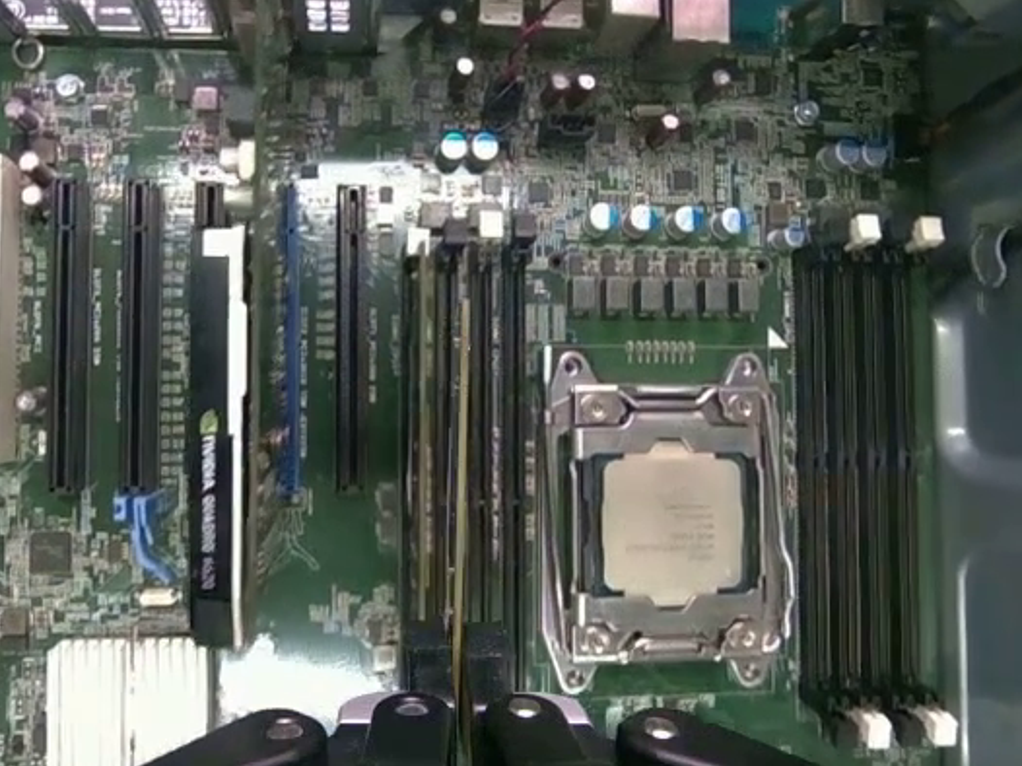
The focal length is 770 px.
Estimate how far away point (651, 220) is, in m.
0.241
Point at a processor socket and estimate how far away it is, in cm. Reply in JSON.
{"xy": [661, 549], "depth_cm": 23.0}
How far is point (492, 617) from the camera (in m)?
0.229
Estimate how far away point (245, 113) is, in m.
0.167
